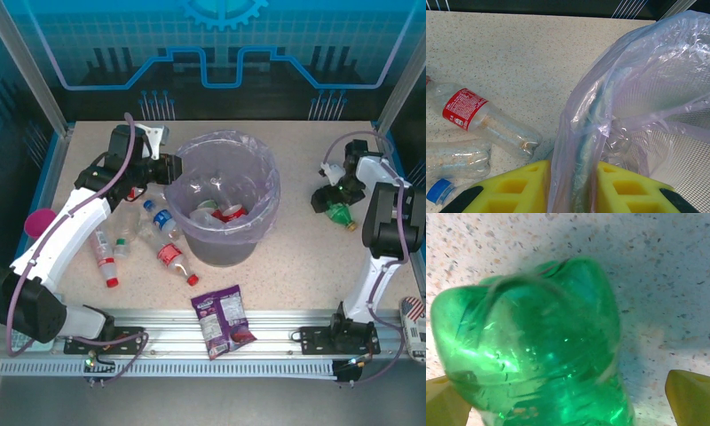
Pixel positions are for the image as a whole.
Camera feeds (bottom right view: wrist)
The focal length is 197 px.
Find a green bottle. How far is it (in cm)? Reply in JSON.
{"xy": [531, 345], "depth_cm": 6.8}
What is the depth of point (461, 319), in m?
0.07
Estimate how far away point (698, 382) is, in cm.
7.4
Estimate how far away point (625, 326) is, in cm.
10.5
